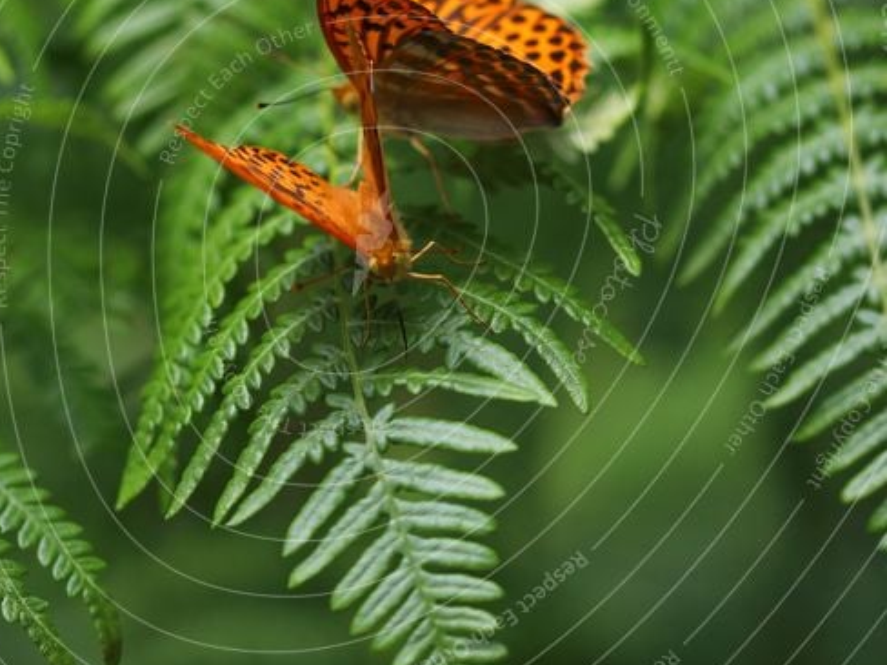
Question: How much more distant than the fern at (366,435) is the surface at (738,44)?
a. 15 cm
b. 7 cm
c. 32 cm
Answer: b. 7 cm

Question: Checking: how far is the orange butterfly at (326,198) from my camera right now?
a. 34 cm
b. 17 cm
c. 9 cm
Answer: a. 34 cm

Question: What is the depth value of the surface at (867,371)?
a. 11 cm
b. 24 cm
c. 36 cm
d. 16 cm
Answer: c. 36 cm

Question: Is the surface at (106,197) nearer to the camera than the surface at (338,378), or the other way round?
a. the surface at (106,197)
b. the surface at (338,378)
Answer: b. the surface at (338,378)

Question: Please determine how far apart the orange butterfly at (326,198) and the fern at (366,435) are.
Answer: 4 cm

